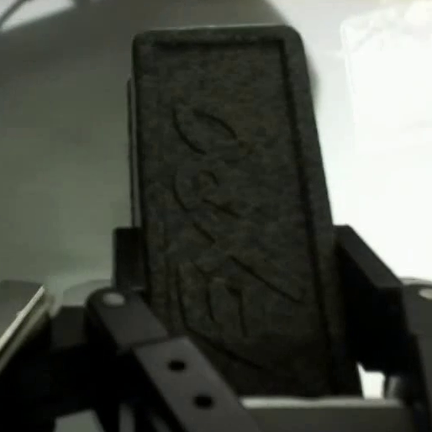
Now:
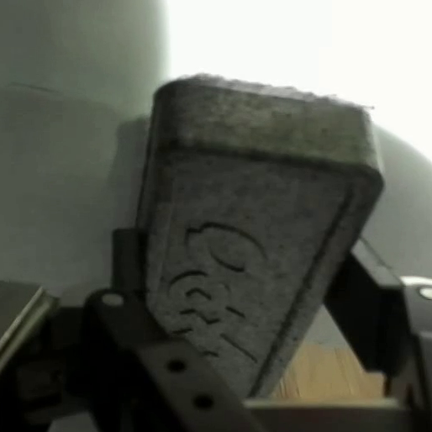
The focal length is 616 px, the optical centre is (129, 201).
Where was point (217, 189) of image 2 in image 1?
moved
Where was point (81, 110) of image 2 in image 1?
out of view
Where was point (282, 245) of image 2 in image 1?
moved
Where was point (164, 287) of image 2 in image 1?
moved
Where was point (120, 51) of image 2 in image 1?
out of view
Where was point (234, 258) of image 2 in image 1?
moved
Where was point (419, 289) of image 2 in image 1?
on the gripper
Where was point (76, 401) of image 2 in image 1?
on the gripper
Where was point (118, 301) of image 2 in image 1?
on the gripper
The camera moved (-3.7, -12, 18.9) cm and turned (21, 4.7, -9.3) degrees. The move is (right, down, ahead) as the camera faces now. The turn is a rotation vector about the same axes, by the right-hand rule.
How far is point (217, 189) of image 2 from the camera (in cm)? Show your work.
In image 1: it moved, so can't triangulate
Estimated depth ≈ 13.3 cm
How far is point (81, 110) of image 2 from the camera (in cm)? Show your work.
In image 1: out of view, so can't triangulate
Estimated depth ≈ 20.4 cm
